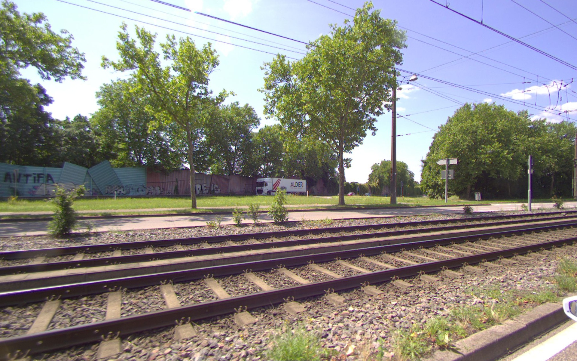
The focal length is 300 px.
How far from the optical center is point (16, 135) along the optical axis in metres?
34.6

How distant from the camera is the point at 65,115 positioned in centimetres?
4275

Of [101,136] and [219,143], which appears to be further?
[219,143]

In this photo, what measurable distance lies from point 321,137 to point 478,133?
32300mm

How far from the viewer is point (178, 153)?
53800mm

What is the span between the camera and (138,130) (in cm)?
4380

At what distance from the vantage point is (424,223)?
12.1 metres

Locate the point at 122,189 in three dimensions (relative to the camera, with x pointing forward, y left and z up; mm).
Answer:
(43167, 24500, -945)

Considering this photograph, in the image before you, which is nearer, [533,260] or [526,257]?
[533,260]

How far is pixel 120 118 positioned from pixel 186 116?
1161 inches

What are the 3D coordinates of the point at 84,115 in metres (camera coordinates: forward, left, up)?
(43.78, 30.55, 9.56)

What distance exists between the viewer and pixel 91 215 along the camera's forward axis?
14.4m

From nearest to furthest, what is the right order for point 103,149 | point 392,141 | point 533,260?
point 533,260, point 392,141, point 103,149

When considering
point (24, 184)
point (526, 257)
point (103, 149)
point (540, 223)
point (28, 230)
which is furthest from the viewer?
point (103, 149)

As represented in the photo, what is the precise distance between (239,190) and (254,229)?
54.0 m

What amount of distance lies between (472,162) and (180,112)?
43.9m

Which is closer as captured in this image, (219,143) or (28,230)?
(28,230)

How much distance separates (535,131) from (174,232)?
65458 mm

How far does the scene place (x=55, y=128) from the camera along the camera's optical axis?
1588 inches

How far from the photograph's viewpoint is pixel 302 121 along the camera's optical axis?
25.2m

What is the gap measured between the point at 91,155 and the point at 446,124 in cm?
5555

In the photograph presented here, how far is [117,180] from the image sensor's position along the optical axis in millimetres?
42680

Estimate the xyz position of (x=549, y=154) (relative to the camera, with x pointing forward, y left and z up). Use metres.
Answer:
(55.92, -48.98, 5.09)
